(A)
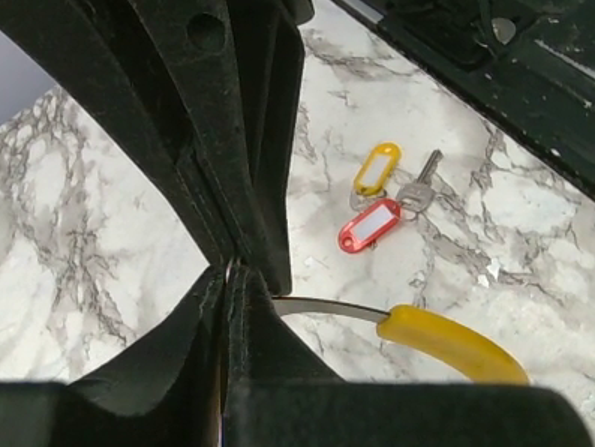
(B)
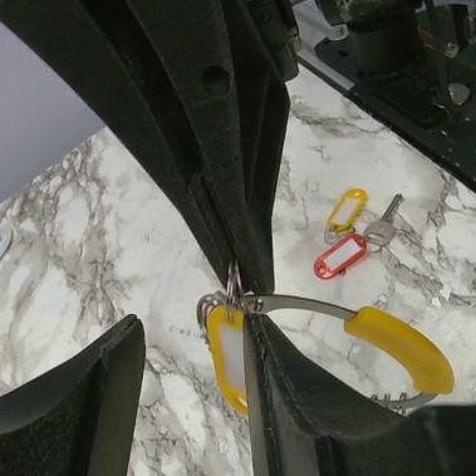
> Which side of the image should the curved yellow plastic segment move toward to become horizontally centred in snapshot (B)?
left
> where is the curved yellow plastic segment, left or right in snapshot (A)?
right
